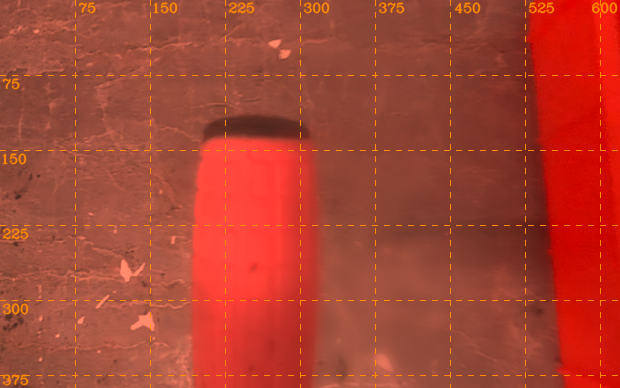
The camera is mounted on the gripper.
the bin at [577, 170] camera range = 203 millimeters.
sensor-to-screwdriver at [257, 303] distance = 68 millimeters.
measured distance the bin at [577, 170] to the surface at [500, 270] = 54 millimeters.
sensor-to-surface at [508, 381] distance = 224 millimeters.
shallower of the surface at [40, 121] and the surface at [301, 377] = The surface at [301, 377].
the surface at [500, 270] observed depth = 231 millimeters.
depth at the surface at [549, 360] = 226 millimeters.
